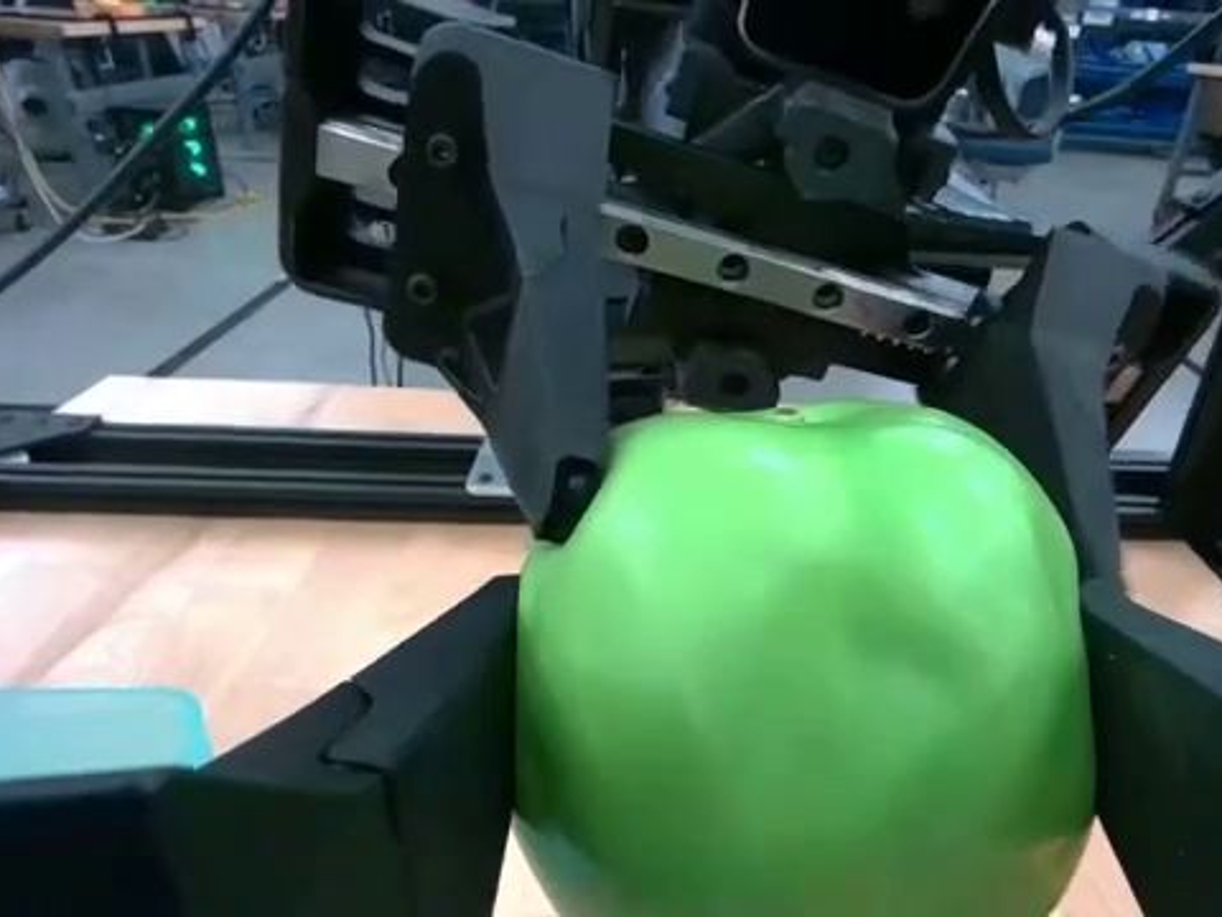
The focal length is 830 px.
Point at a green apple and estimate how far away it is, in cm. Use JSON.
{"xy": [805, 691], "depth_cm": 7.9}
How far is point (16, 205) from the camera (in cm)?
362.5
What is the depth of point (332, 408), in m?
0.57
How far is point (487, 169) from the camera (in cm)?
12.0
